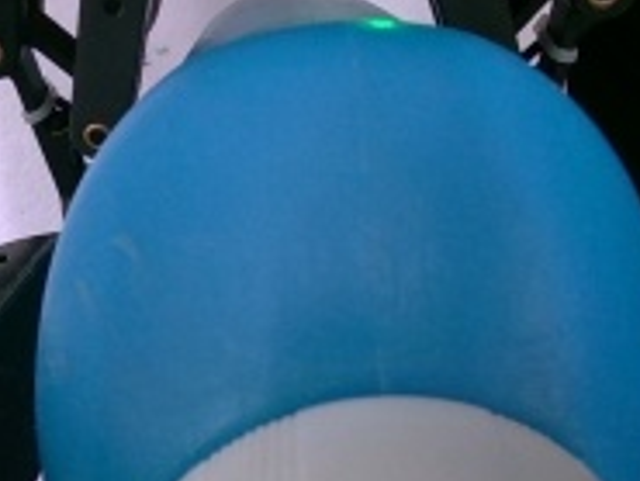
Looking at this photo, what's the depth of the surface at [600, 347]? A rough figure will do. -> Approx. 0.07 m
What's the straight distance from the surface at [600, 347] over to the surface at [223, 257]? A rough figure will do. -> Approx. 0.04 m
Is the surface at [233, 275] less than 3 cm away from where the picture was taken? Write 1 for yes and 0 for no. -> 0
